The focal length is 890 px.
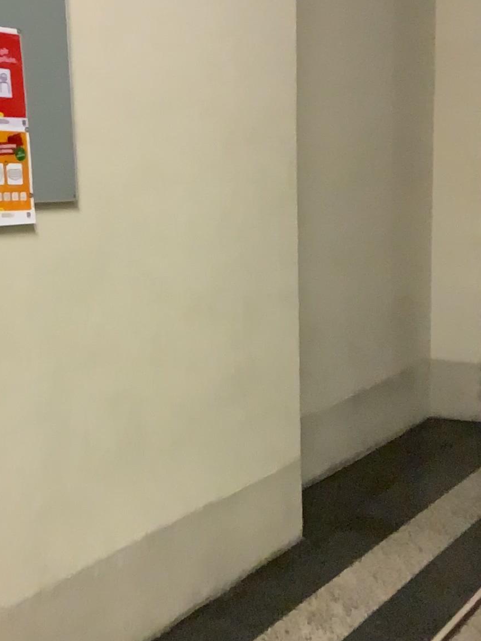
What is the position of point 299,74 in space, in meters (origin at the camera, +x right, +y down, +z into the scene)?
(0.23, -0.96, 3.51)

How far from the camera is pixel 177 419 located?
2.58m

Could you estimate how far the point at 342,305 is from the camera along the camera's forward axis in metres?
3.94

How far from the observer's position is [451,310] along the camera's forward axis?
4648 mm

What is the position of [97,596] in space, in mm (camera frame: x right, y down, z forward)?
(-376, 729, 2325)

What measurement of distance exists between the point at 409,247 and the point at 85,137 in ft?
8.58

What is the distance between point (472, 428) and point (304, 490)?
53.2 inches

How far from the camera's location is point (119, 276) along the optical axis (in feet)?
7.60

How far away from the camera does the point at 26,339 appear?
2052 millimetres

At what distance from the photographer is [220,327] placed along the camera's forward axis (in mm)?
2728

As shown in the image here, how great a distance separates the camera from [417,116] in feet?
14.6

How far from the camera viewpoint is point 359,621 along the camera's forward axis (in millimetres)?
2568

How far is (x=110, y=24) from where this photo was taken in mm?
2222

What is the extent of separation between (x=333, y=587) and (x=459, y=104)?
2673 mm

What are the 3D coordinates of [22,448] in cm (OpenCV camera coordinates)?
(-51, 30, 207)

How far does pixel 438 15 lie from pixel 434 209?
929 mm
